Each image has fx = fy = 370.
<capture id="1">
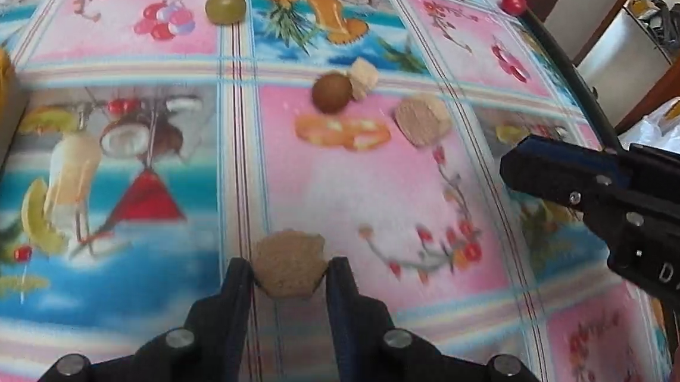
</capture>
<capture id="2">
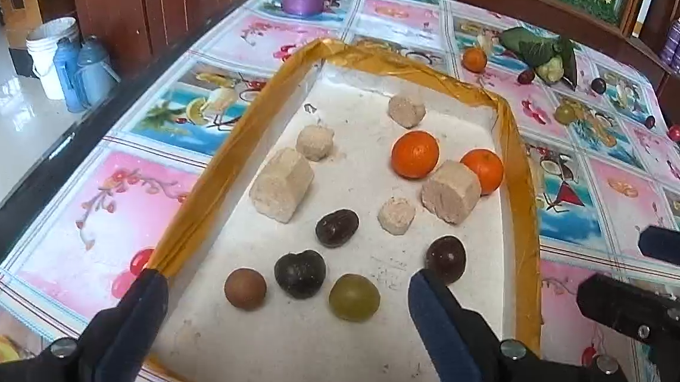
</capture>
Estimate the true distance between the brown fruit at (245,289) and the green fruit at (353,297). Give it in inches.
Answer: 2.1 in.
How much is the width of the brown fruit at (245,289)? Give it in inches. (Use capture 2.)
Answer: 0.8 in.
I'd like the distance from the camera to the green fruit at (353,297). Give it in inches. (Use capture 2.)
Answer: 6.7 in.
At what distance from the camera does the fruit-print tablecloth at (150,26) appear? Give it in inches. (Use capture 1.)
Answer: 8.2 in.
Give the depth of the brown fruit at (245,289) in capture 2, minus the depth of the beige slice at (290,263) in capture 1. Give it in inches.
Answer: 2.4 in.
